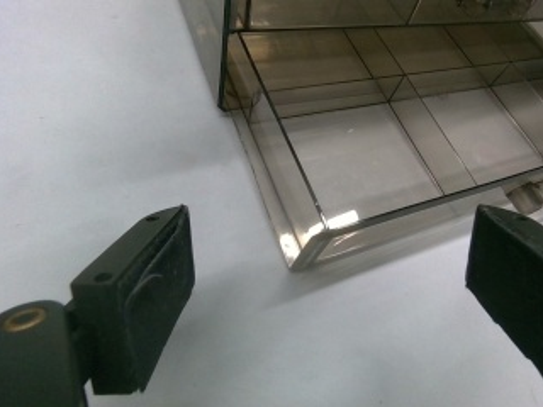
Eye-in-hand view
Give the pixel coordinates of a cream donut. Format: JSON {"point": null}
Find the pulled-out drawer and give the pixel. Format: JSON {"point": [377, 160]}
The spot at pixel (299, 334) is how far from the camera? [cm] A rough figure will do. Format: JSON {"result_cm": 12}
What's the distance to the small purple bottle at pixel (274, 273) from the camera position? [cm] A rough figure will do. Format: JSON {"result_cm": null}
